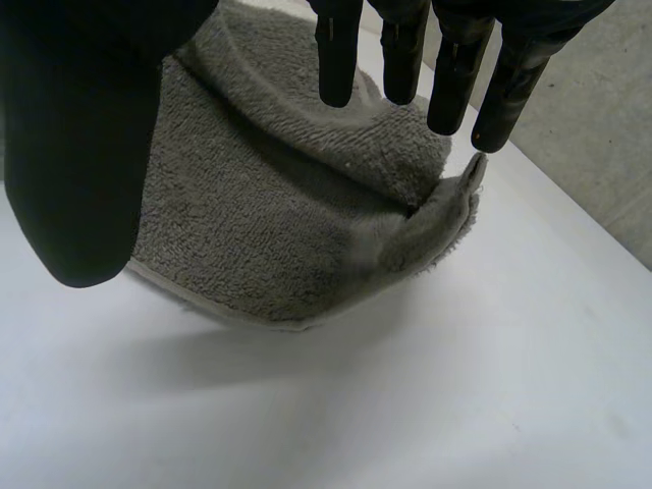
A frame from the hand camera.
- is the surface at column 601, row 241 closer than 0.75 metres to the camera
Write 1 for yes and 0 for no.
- 1
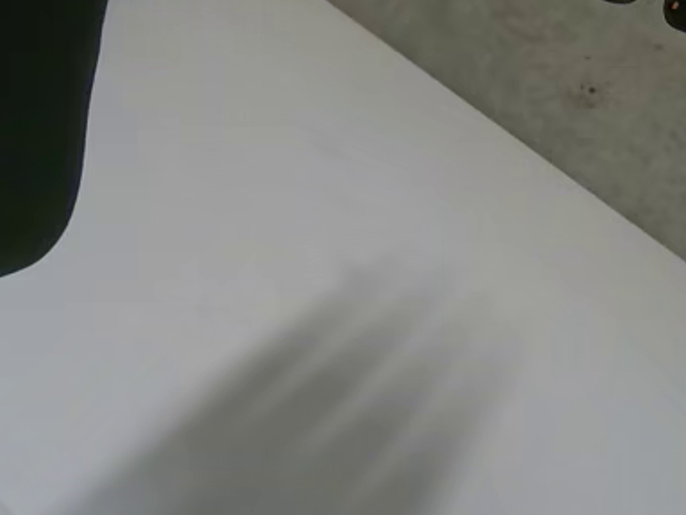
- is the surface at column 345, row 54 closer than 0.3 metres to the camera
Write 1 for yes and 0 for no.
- 0
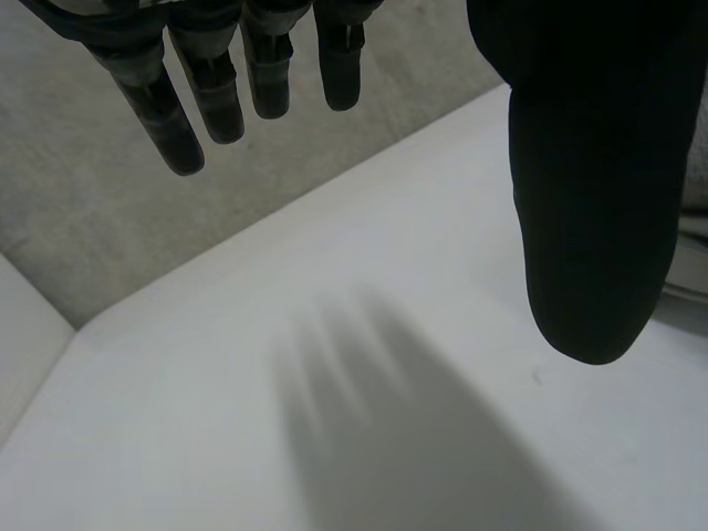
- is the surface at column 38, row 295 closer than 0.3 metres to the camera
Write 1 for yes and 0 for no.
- 0
